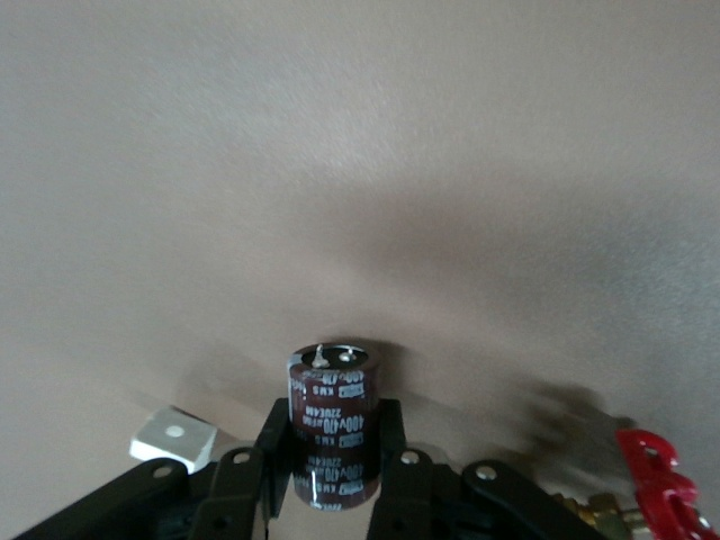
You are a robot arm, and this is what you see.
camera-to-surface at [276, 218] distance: 16.0 cm.
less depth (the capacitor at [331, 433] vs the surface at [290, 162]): The capacitor at [331, 433].
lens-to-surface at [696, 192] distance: 13.5 cm.
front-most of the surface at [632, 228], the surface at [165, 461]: The surface at [165, 461].
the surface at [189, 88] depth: 15.6 cm.
